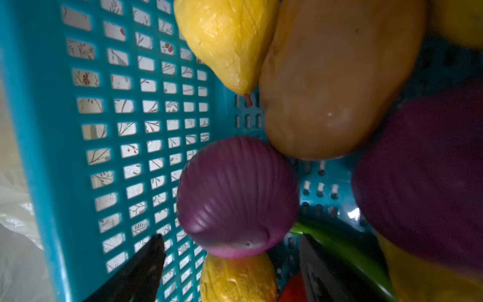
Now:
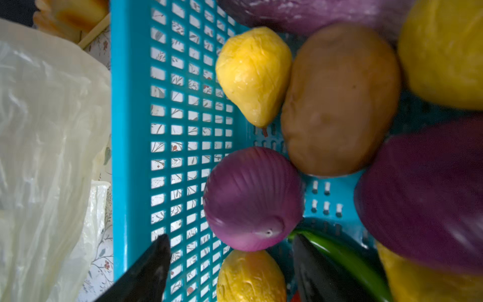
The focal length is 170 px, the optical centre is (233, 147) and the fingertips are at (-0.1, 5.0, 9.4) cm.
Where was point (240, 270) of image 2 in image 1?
[224, 266]
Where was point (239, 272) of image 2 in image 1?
[223, 269]
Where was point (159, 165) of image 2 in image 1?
[102, 157]
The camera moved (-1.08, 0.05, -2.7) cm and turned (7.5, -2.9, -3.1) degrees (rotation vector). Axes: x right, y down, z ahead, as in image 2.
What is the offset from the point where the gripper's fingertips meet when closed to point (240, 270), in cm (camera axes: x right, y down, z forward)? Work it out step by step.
Same point in image 1: (224, 266)
Lens distortion: small
Corrected for the turn = (224, 266) rotated by (-7.5, 2.9, 3.1) degrees = (224, 302)
Parallax in y = 302 - 270 = 32 px
Pixels from centre = 302 - 147 = 155 px
Depth = (focal length · move down - pixels from centre · move ahead) / parallax = (170 · 0.05 - 155 · (-2.7)) / 32 = (8.5 - (-418.5)) / 32 = 427 / 32 = 13.3 cm
Right of the camera ≈ 0.6 cm
Down from the camera ≈ 9.1 cm
From the fingertips = (right, down, depth) - fingertips = (0.6, 9.1, 13.3) - (-0.1, 5.0, 9.4) = (0.7, 4.1, 3.9) cm
Between the fingers? no
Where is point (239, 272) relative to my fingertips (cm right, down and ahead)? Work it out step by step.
Same point in image 1: (223, 269)
Lens distortion: small
Corrected for the turn = (223, 269) rotated by (-7.5, 2.9, 3.1) degrees = (223, 305)
Parallax in y = 305 - 272 = 33 px
Pixels from centre = 305 - 147 = 158 px
Depth = (focal length · move down - pixels from centre · move ahead) / parallax = (170 · 0.05 - 158 · (-2.7)) / 33 = (8.5 - (-426.6)) / 33 = 435.1 / 33 = 13.2 cm
Right of the camera ≈ 0.5 cm
Down from the camera ≈ 9.2 cm
From the fingertips = (right, down, depth) - fingertips = (0.5, 9.2, 13.2) - (-0.1, 5.0, 9.4) = (0.6, 4.2, 3.8) cm
Between the fingers? no
